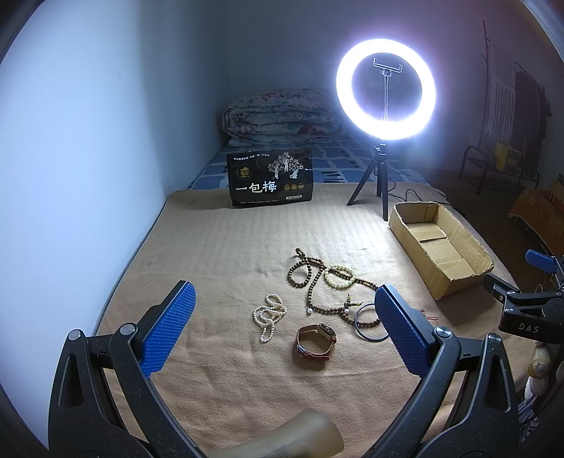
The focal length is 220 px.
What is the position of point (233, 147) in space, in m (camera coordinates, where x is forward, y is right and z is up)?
(1.241, -0.297, 0.456)

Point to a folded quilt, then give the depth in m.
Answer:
[282,116], 1.157 m

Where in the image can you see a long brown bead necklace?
(319, 282)

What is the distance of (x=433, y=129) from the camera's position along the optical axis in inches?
61.97

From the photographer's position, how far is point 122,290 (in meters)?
0.364

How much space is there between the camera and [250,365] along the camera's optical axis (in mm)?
265

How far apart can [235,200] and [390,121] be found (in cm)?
47.3

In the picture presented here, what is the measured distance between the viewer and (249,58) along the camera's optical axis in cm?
126.7

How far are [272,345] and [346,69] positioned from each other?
0.576m

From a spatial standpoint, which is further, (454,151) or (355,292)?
(454,151)

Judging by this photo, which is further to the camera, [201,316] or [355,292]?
[355,292]

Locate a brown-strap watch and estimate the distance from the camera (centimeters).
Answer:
(316,342), 29.3 centimeters

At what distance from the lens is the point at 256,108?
3.670 feet

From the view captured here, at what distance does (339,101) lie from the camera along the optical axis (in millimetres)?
449

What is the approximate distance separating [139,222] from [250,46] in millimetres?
1498

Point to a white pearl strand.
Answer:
(269, 317)

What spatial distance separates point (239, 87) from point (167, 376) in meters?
1.716

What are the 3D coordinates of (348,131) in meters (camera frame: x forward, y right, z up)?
(1.259, 0.421, 0.580)

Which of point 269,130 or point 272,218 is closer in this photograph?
point 272,218

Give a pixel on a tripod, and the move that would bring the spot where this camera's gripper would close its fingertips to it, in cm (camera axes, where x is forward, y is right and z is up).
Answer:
(385, 88), offset (27.2, 24.6, 35.4)

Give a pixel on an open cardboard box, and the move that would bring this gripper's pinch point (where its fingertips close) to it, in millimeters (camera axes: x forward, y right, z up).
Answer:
(441,243), offset (311, 404, -19)

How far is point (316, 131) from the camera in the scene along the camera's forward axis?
3.986ft

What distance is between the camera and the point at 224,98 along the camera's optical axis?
4.136ft
